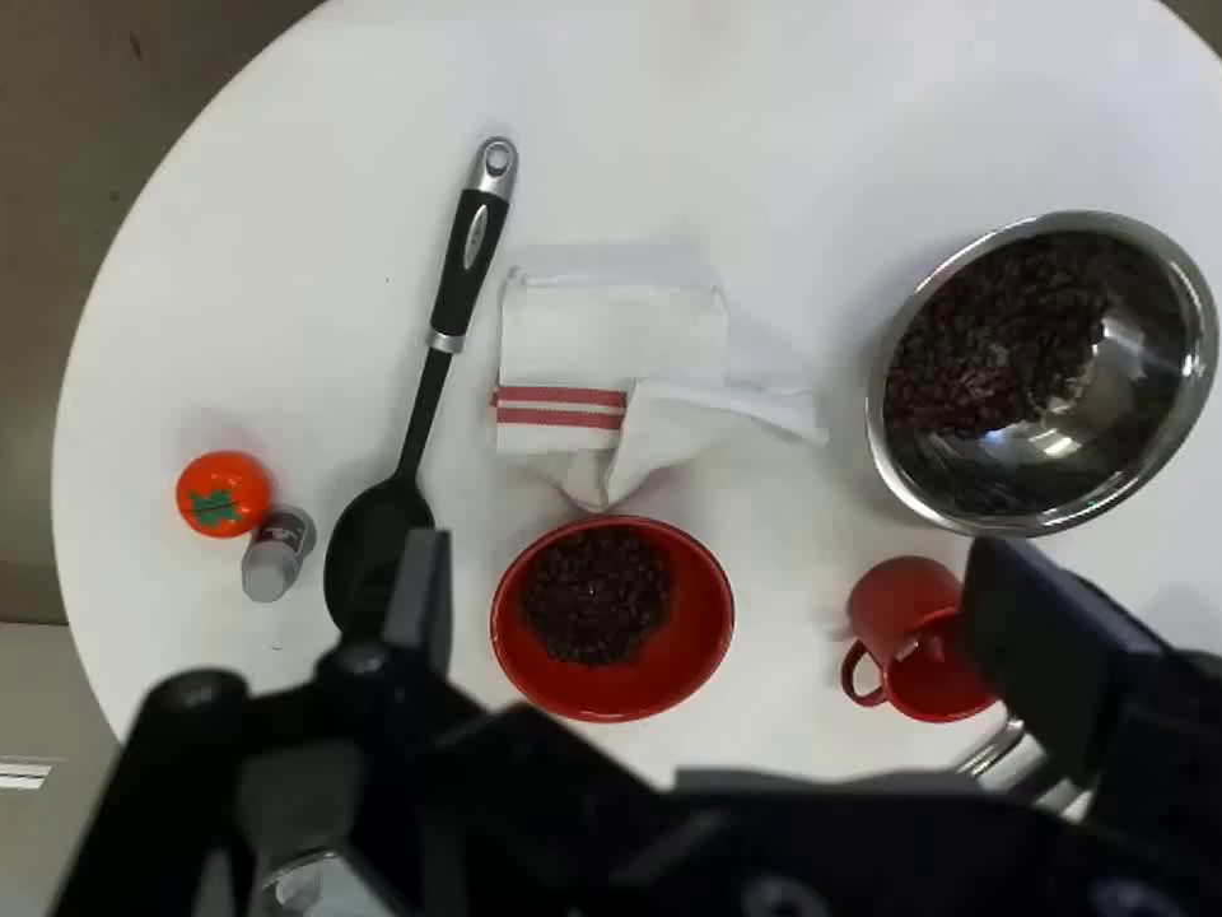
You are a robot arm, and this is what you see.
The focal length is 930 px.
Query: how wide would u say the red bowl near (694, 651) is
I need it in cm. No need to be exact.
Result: 15 cm
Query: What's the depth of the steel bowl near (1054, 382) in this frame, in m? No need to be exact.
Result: 0.57 m
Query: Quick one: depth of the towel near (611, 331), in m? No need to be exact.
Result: 0.55 m
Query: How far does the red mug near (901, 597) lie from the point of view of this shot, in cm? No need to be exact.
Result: 58 cm
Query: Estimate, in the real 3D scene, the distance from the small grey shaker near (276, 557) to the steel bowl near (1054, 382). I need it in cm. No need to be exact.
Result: 49 cm
